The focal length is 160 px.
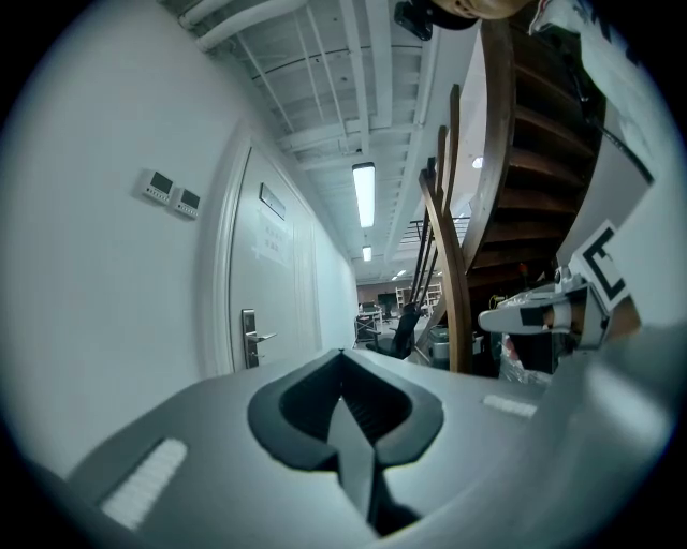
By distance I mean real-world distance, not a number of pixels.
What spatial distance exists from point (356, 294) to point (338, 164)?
110.52 inches

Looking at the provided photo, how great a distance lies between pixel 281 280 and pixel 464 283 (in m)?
1.341

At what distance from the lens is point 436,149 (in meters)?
1.065

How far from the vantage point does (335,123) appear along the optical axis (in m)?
0.846

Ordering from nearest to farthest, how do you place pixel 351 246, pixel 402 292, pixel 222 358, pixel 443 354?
pixel 222 358, pixel 443 354, pixel 402 292, pixel 351 246

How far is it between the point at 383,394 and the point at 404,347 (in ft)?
7.085

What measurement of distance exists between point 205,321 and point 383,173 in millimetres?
1980

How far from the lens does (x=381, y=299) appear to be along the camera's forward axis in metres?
3.591

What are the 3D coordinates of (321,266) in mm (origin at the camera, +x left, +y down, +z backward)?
(215, -88, -1749)

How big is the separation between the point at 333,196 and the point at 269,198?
1357 mm

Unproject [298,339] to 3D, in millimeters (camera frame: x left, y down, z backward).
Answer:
(283, 436, -1026)

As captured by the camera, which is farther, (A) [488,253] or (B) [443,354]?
(B) [443,354]

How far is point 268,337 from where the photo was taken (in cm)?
62.7

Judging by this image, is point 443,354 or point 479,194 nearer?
point 479,194

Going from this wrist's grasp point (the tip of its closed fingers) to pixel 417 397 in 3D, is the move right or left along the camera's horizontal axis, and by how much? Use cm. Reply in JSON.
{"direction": "right", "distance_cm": 2.2}

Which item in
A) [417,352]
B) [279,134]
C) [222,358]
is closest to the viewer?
[222,358]

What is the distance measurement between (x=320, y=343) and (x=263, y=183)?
1.287 meters

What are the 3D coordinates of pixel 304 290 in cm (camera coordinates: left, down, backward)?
(28.2, 11.9, -121.9)

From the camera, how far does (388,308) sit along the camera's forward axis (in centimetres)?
349.3

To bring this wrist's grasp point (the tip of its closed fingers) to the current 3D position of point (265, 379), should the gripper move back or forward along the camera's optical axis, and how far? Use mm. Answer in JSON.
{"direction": "back", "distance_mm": 46}

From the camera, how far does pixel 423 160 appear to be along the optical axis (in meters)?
1.202

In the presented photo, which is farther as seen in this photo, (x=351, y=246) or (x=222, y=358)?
(x=351, y=246)

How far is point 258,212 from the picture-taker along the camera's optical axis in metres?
0.740

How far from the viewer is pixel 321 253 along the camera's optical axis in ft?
5.946

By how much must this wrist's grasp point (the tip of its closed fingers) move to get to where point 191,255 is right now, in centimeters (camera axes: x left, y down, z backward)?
(46.4, -11.1, -28.1)

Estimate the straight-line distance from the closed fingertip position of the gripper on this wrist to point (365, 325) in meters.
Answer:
3.653

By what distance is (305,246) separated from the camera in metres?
1.326
